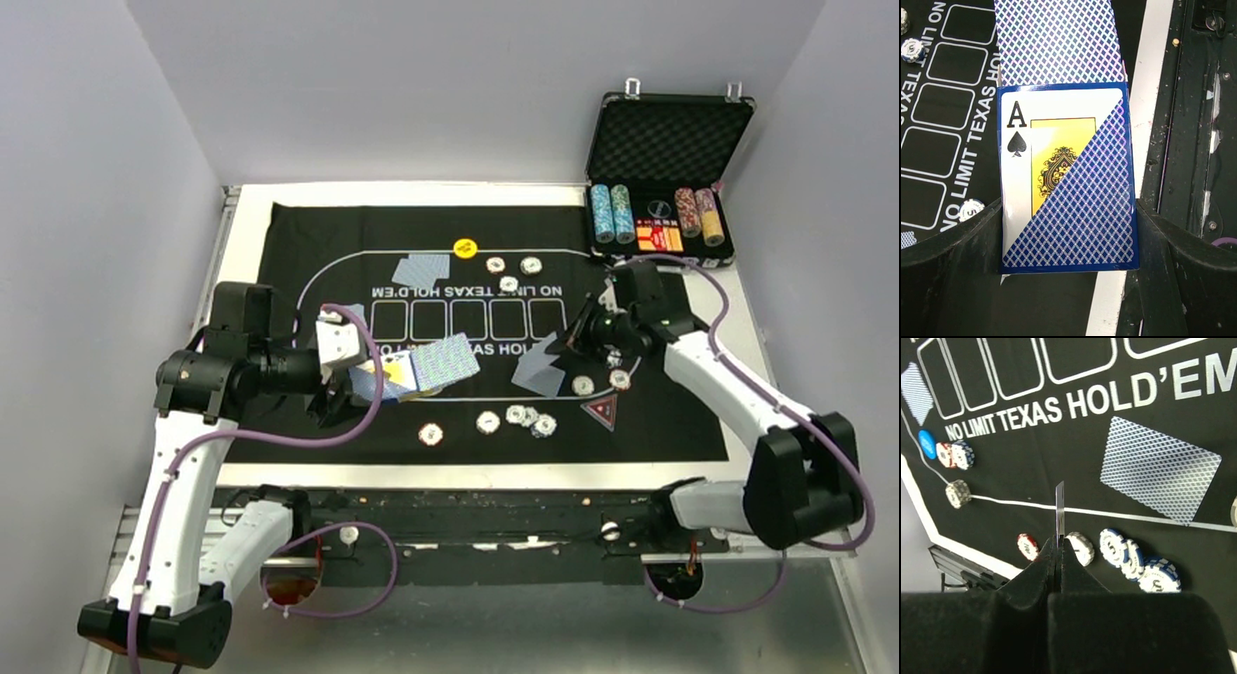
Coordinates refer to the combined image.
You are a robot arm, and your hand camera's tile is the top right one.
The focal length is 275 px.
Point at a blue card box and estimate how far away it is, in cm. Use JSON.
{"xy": [1067, 182], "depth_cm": 12.7}
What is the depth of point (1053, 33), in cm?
14.5
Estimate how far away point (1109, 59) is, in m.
0.142
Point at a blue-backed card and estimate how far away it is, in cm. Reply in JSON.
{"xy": [1057, 42], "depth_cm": 14.4}
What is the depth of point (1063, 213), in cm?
12.5
